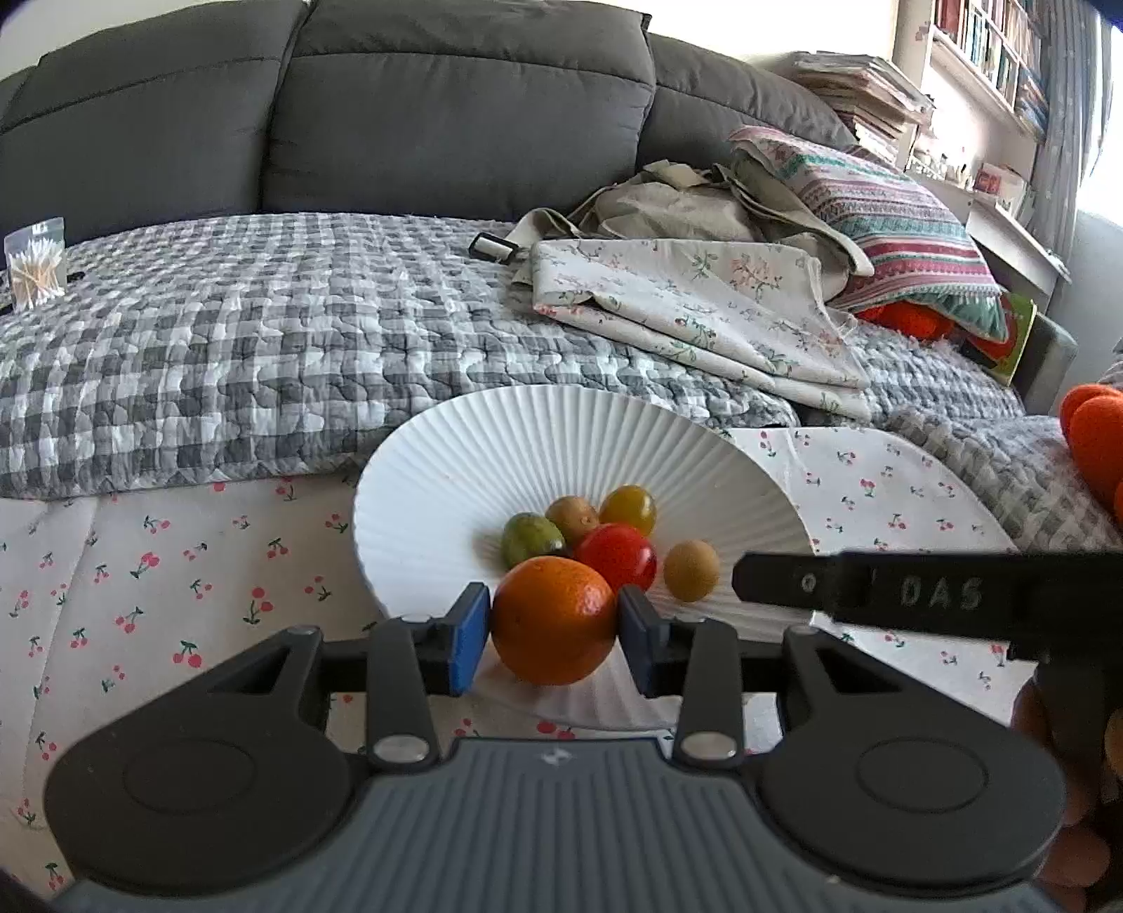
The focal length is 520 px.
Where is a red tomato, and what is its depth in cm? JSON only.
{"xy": [614, 550], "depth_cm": 22.6}
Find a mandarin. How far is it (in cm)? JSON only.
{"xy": [552, 607], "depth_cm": 13.6}
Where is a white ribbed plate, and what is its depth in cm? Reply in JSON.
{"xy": [481, 458], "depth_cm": 27.6}
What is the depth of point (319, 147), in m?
0.586
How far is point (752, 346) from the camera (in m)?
0.417
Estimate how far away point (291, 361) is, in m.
0.274
